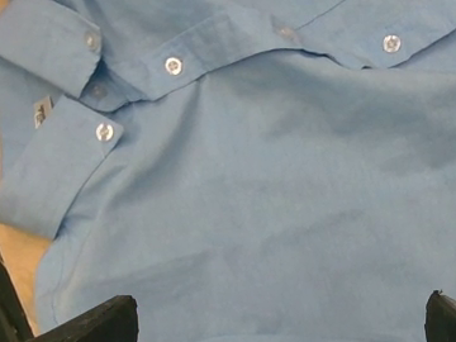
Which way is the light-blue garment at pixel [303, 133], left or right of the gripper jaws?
Going by the photo, right.
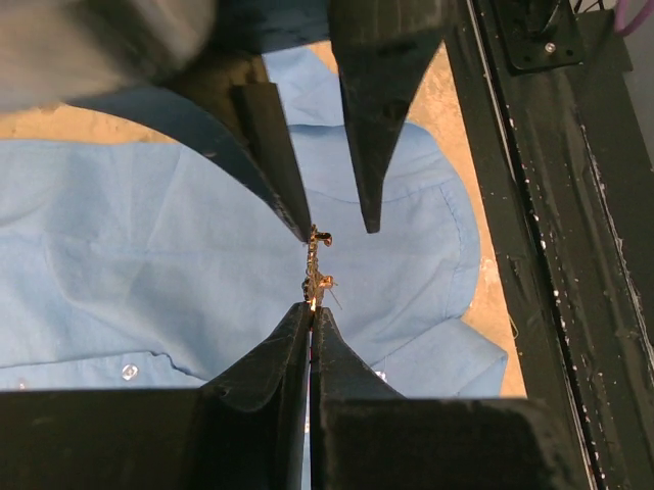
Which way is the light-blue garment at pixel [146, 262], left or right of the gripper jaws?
Going by the photo, left.
